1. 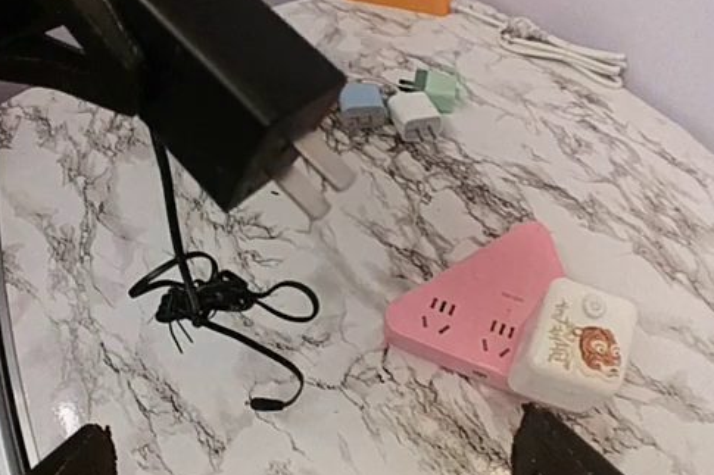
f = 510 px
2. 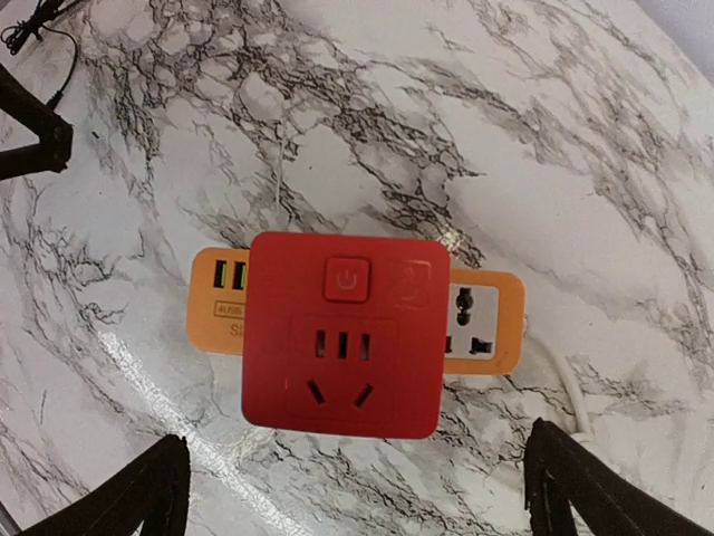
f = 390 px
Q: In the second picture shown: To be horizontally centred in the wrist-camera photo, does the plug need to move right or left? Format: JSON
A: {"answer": "left"}
